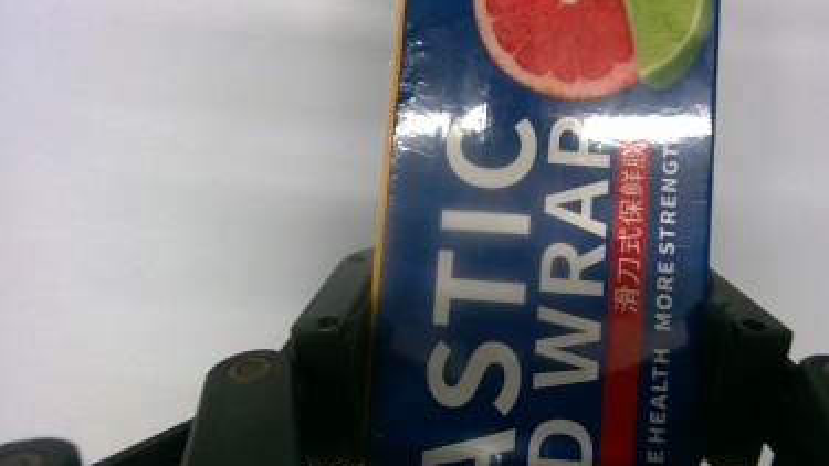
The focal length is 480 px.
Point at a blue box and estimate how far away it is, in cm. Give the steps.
Pixel: (542, 248)
Endpoints: (376, 254), (707, 267)
Apparent size = √((707 − 376)² + (267 − 254)²) = 331 px
Actual size ≈ 5.4 cm
Depth = focal length × actual size / apparent size = 480 × 5.4 / 331 = 7.8 cm
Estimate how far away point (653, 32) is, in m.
0.08
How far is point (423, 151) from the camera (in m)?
0.08
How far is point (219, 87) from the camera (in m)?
0.14
